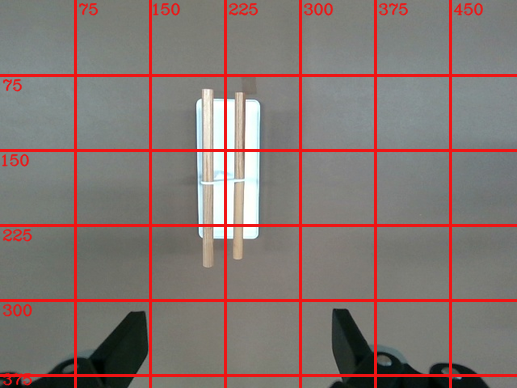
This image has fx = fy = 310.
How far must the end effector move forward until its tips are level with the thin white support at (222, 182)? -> I'd say 29.0 cm.
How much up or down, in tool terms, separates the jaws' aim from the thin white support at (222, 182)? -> Target offset 5.9 cm up.
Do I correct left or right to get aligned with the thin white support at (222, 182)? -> Should be left.
